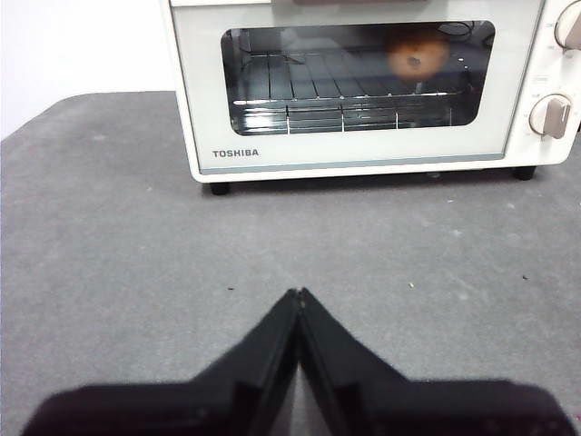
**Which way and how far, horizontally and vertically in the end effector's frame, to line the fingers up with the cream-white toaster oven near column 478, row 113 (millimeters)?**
160 right, 30 up

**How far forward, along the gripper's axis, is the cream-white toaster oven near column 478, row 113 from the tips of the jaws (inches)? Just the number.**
10.7

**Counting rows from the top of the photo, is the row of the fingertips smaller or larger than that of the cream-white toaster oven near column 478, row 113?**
larger

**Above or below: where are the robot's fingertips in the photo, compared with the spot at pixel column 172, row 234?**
below

